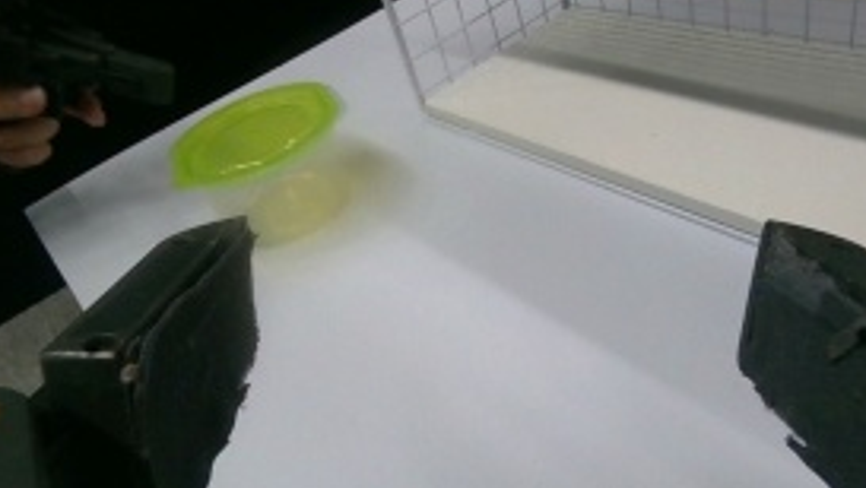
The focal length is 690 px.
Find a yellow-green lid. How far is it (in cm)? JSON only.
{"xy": [264, 128], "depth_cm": 41.6}
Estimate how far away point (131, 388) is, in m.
0.062
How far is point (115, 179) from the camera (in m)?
0.555
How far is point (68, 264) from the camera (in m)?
0.467
